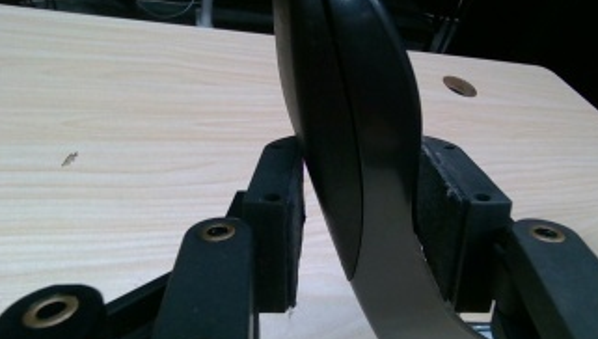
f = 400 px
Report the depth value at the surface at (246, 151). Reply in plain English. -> Somewhere near 34.3 cm.
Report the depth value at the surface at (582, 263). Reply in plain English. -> Somewhere near 6.2 cm.
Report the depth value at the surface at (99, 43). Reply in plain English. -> Somewhere near 40.1 cm.
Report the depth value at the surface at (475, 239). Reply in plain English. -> Somewhere near 7.6 cm.
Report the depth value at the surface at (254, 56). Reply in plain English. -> Somewhere near 45.4 cm.
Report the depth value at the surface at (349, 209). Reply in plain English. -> Somewhere near 9.3 cm.
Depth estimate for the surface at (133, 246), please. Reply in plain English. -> It's roughly 25.9 cm from the lens.
